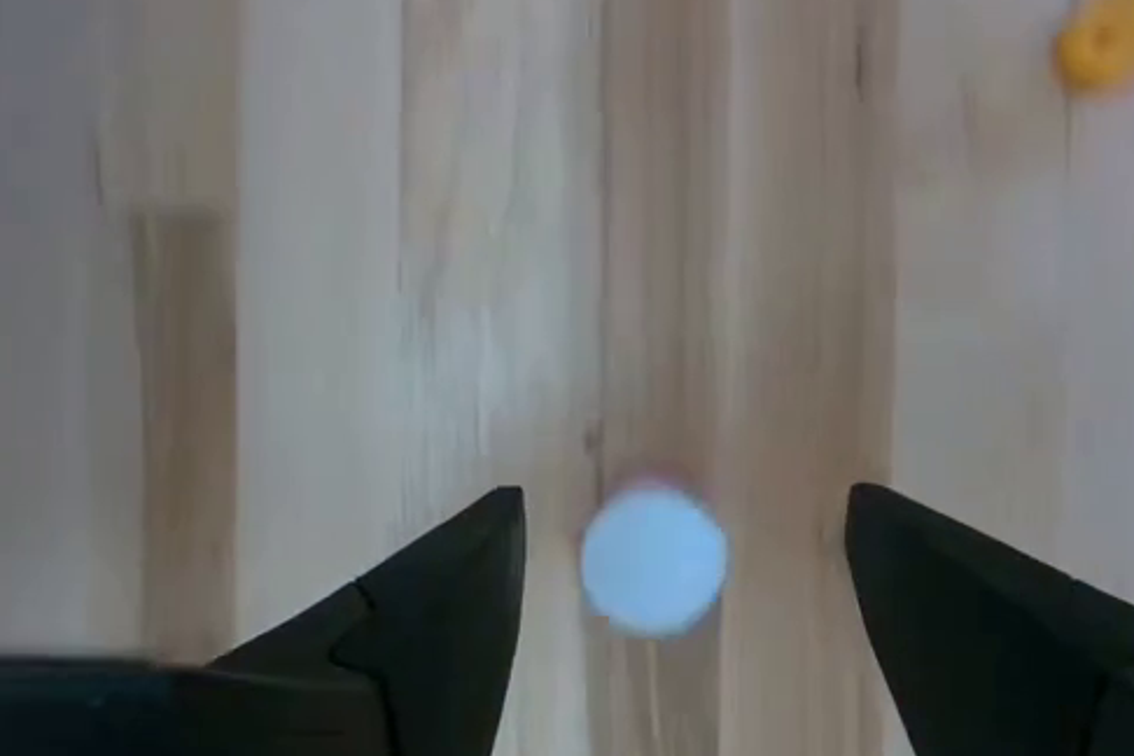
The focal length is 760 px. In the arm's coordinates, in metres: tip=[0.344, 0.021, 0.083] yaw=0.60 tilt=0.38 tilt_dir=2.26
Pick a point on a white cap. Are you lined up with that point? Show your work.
White cap: at (652, 556)
Spot straight below the gripper: (678, 498)
Offset right in the image ≈ -0.005 m
Offset up in the image ≈ -0.010 m
Image right, in the arm's axes = (cos(yaw), sin(yaw)) = (cos(0.60), sin(0.60)) = (0.825, 0.565)
Image up, in the arm's axes = (-sin(yaw), cos(yaw)) = (-0.565, 0.825)
Move = offset right * image right + offset up * image up = -0.005 * (0.825, 0.565) + (-0.010) * (-0.565, 0.825) = (0.002, -0.011) m
Goal = tip + move = (0.344, 0.021) + (0.002, -0.011) = (0.346, 0.010) m
Length of the move = sqrt(0.002^2 + (-0.011)^2) = 0.011 m
Lined up (within 0.02 m)? 0.011 < 0.02, so yes
